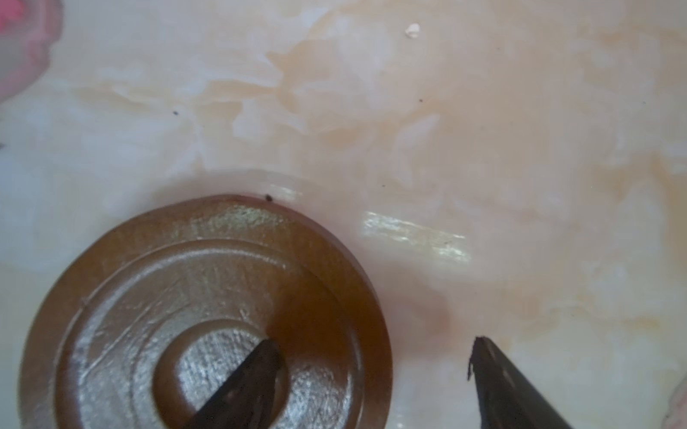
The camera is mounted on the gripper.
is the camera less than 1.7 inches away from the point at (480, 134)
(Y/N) N
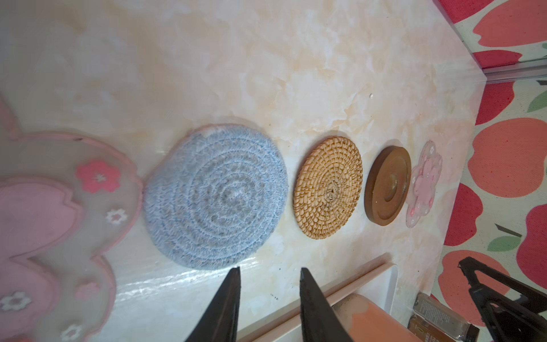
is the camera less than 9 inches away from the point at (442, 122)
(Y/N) N
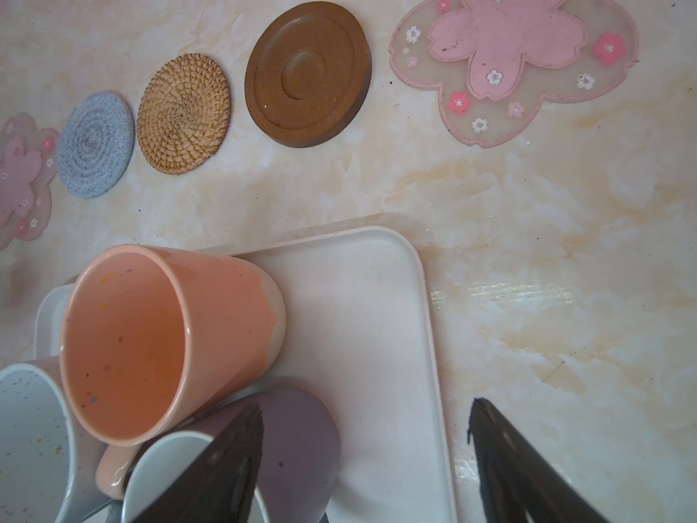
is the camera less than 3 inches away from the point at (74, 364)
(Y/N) N
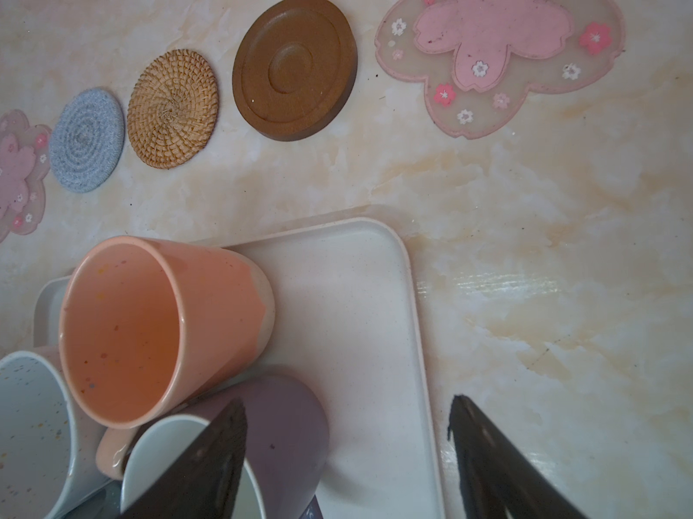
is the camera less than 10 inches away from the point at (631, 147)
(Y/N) Y
